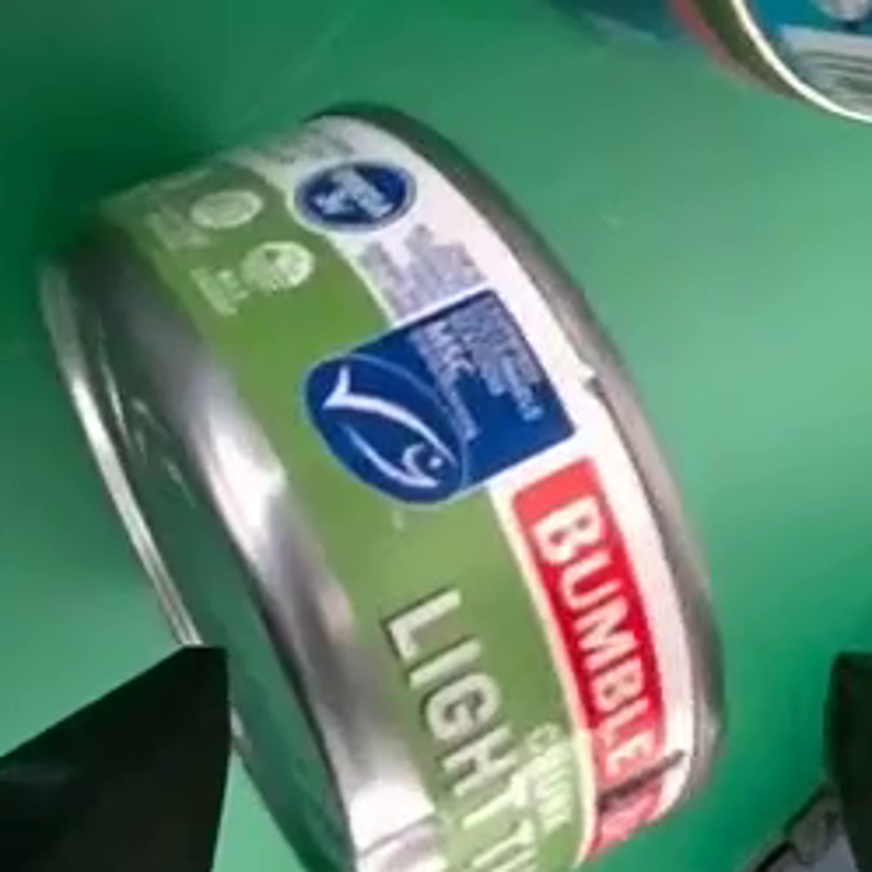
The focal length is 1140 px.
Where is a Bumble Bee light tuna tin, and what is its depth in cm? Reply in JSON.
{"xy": [400, 527], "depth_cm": 8.6}
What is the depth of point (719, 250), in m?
0.199
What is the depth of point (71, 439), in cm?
15.4
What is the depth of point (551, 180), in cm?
17.4
